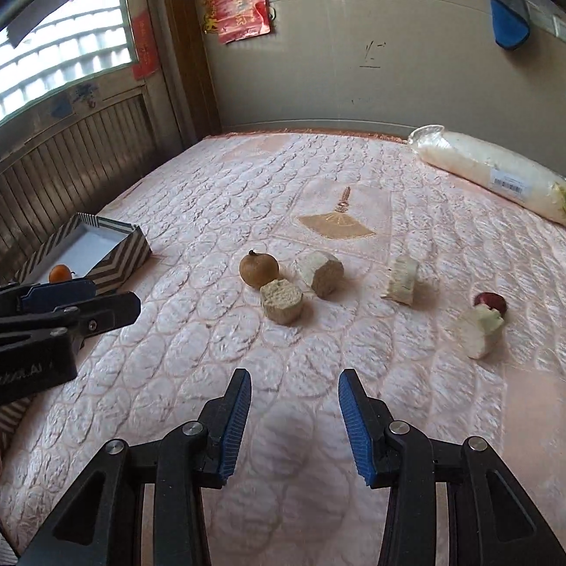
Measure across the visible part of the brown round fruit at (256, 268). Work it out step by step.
Actual span ≈ 2.8 cm
Opposite edges: (241, 277), (274, 258)
Span in pixels = √((274 − 241)² + (277 − 258)²) = 38 px
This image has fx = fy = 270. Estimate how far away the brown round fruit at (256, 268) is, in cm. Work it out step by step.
Distance = focal length × actual span / span in pixels = 270 × 2.8 / 38 = 19.9 cm
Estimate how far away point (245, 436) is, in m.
0.13
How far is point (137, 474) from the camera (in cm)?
6.1
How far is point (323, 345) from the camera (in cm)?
16.3
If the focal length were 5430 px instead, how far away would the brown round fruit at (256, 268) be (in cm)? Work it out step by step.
Distance = focal length × actual span / span in pixels = 5430 × 2.8 / 38 = 400.1 cm
